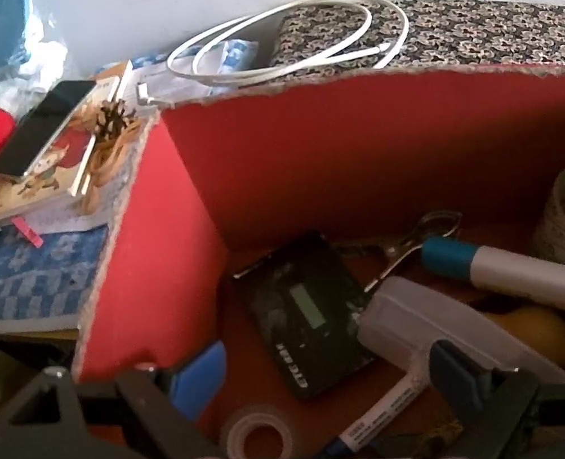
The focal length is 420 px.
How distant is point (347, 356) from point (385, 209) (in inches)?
3.60

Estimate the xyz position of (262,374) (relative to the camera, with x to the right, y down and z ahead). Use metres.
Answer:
(-0.013, 0.081, 0.227)

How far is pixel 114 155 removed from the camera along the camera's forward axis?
1.310ft

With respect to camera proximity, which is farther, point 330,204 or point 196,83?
point 196,83

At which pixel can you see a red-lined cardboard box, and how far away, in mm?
(339, 162), 221 mm

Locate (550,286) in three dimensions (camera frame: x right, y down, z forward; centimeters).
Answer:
(13.1, 2.8, 17.6)

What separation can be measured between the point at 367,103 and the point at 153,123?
10.2 centimetres

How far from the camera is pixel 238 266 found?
0.894ft

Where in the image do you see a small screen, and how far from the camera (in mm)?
(307, 307), 230 mm

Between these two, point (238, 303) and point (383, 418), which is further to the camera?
point (238, 303)

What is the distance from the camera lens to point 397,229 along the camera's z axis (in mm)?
259

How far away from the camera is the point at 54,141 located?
0.420m

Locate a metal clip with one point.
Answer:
(412, 241)

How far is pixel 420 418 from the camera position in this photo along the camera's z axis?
195 millimetres

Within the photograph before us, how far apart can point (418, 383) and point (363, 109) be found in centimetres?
14.2

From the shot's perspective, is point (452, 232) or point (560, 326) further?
point (452, 232)

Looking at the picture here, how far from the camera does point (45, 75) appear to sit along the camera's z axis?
21.55 inches

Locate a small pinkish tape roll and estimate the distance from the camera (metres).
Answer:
[256, 433], 0.207 metres

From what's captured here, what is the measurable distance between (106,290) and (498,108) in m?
0.195

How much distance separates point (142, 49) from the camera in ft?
1.974

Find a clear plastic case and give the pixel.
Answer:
(434, 325)

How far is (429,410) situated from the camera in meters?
0.196

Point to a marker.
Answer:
[377,419]
